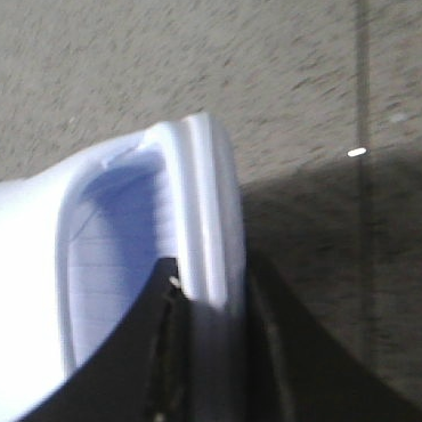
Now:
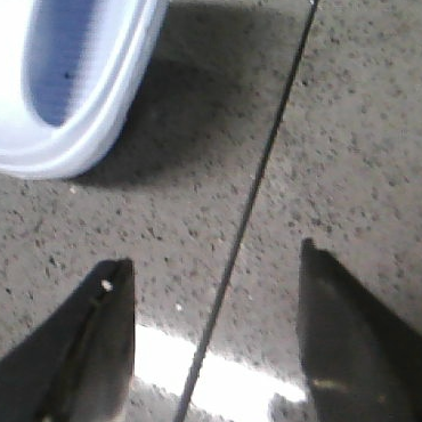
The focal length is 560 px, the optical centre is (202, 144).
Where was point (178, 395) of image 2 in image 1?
out of view
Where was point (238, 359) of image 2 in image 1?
out of view
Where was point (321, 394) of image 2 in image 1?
on the gripper
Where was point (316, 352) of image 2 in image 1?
on the gripper
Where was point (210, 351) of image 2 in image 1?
out of view
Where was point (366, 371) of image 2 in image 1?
on the gripper
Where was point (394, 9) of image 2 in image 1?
out of view
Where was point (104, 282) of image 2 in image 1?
on the gripper
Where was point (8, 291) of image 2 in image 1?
out of view
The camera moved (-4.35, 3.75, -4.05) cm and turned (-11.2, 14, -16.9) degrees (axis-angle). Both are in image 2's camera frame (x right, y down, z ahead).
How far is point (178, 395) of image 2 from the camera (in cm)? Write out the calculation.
Same point in image 1: out of view, so can't triangulate
Depth by eye ~ 23.0 cm
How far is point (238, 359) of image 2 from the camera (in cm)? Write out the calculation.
Same point in image 1: out of view, so can't triangulate
Depth by eye ~ 22.6 cm
